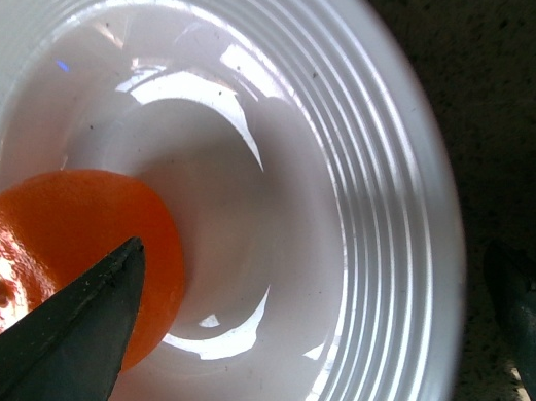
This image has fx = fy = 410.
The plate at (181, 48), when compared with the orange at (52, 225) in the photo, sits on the right.
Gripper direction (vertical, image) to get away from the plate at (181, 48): down.
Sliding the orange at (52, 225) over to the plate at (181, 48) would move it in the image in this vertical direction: up.
